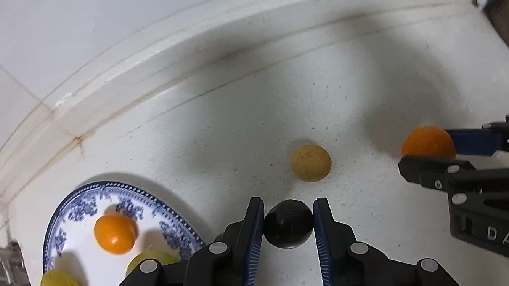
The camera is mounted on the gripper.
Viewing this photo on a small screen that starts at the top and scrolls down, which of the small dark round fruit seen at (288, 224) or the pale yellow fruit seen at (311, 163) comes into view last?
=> the small dark round fruit
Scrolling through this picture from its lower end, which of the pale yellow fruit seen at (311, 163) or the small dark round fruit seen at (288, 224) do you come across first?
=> the small dark round fruit
